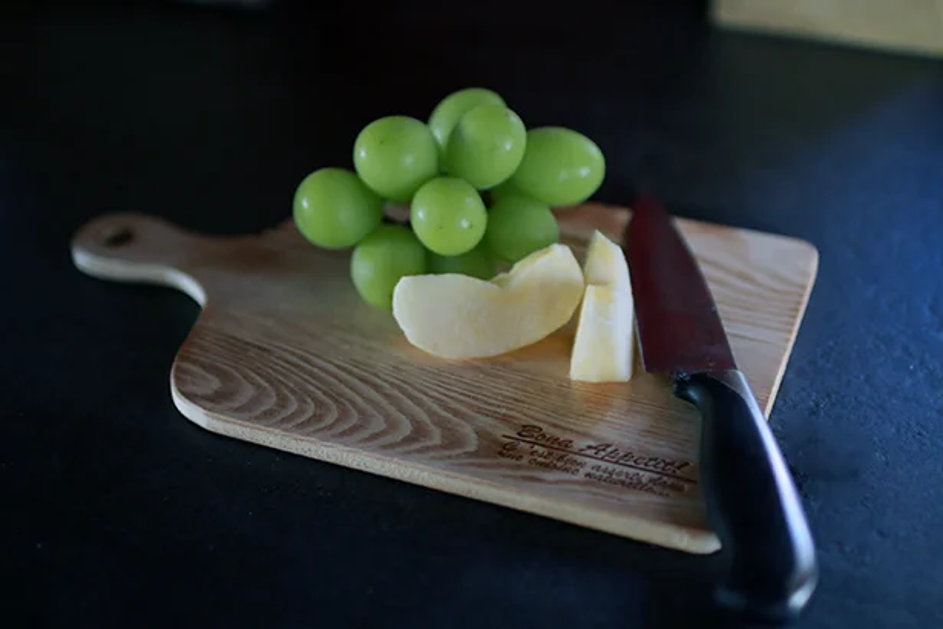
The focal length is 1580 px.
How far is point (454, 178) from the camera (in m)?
0.53
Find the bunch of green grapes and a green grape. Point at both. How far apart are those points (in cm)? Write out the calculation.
Bunch of green grapes: pixel (448, 192), depth ≈ 51.8 cm
Green grape: pixel (560, 166), depth ≈ 53.7 cm
Gap in the image plane ≈ 3.9 cm
Depth gap = 53.7 - 51.8 = 1.9 cm
Total distance = sqrt(gap in the image plane^2 + depth gap^2) = sqrt(3.9^2 + 1.9^2) = 4.3 cm
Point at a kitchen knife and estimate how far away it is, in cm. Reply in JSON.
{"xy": [726, 427], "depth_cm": 47.2}
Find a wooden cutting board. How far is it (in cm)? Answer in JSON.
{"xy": [434, 407], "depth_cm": 51.1}
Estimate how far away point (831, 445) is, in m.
0.51
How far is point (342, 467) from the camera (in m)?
0.50
